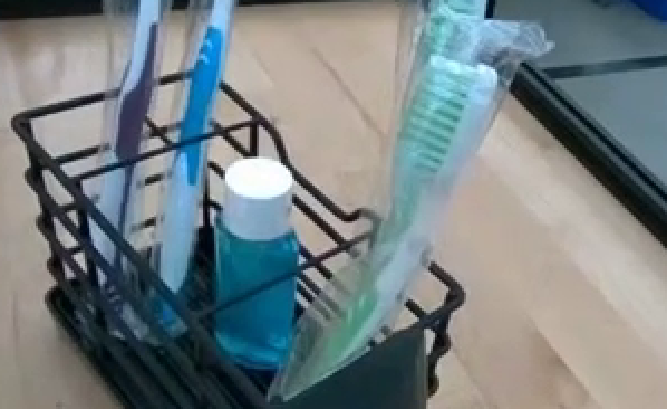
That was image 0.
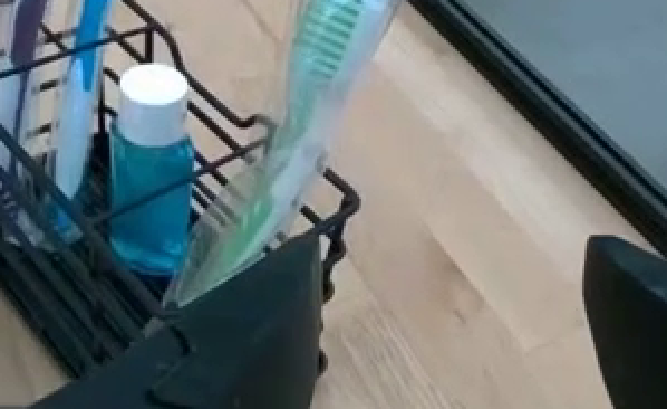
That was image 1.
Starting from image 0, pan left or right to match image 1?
Right.
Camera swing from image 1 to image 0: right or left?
Left.
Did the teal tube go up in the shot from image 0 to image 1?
Yes.
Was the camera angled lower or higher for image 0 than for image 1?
Higher.
